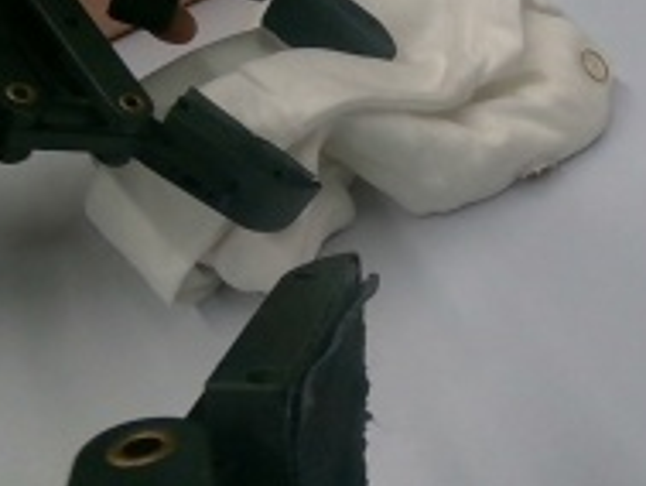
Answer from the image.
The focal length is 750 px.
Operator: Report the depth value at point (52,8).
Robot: ~18.4 centimetres
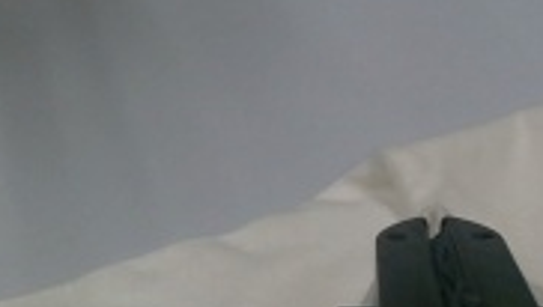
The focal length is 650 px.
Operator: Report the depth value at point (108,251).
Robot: ~19.8 centimetres
